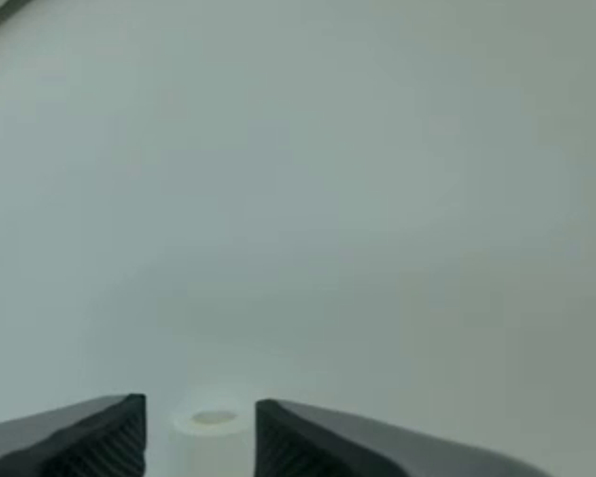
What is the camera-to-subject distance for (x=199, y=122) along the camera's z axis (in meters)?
0.335

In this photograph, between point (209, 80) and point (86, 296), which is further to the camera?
point (209, 80)

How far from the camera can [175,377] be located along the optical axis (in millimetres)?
252

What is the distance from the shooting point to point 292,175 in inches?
12.17

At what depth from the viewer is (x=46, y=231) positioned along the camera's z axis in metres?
0.303

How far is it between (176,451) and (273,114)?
0.376m

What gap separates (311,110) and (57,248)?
377 millimetres

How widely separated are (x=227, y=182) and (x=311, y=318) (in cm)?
16.8

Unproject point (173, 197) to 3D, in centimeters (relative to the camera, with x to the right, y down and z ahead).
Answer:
(-14.1, -5.0, 30.8)

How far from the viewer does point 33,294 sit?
277 mm

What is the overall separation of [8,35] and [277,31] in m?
1.012

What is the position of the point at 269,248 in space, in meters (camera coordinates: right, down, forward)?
(-0.028, 0.010, 0.288)

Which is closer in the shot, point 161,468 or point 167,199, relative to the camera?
point 161,468

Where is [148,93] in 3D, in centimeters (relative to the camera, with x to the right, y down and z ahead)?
(-20.3, -22.1, 35.8)

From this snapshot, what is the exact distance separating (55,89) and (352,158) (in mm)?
554

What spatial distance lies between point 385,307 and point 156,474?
270 mm

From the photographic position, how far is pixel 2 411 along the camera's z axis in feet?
0.736

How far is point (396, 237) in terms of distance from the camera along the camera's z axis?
0.288 m

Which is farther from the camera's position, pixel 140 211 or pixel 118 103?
pixel 118 103

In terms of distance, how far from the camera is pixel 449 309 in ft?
0.882

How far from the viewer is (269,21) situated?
383 millimetres
